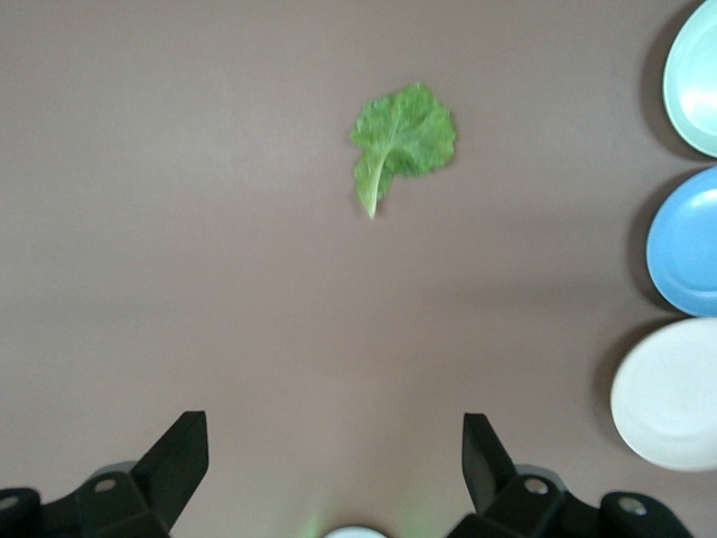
the spot at pixel (354, 62) depth from viewpoint: 0.55 m
camera range to the spot at pixel (696, 84): 0.52 m
the spot at pixel (76, 67) depth value: 0.57 m
